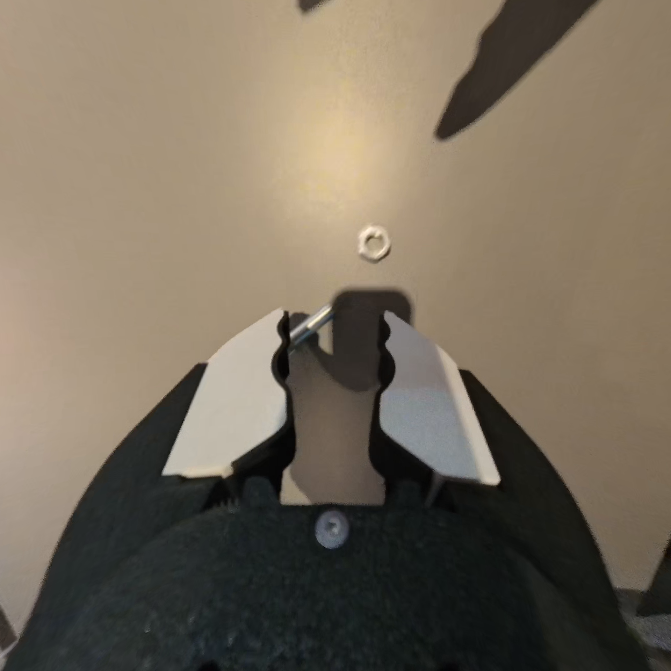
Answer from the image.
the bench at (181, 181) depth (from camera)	15.5 centimetres
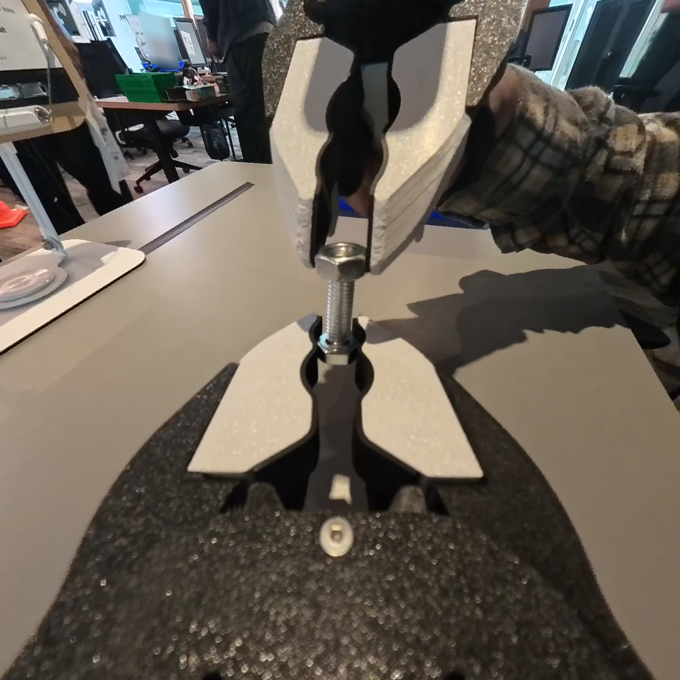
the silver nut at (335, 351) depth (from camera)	11.0 centimetres
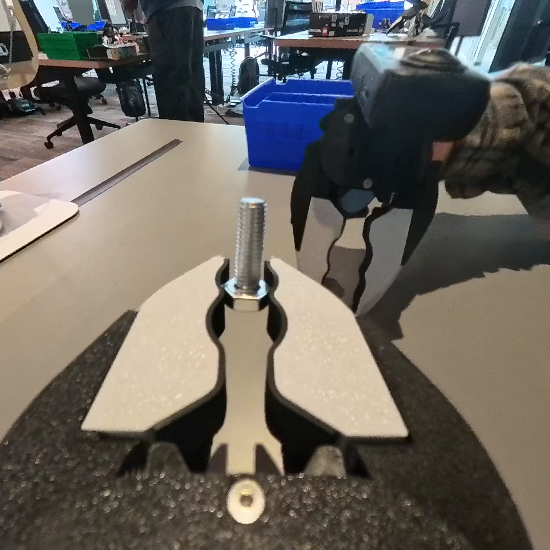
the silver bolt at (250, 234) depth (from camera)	10.2 centimetres
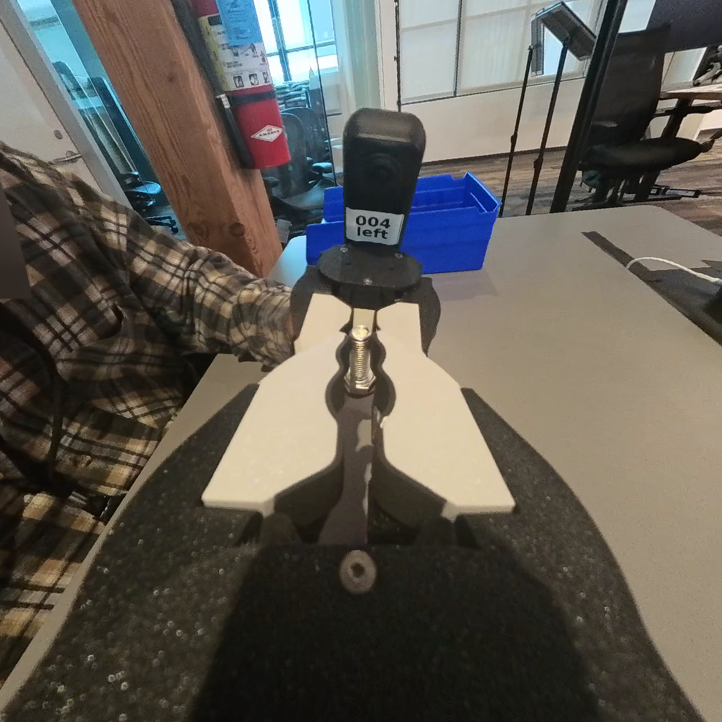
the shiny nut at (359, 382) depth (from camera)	15.1 centimetres
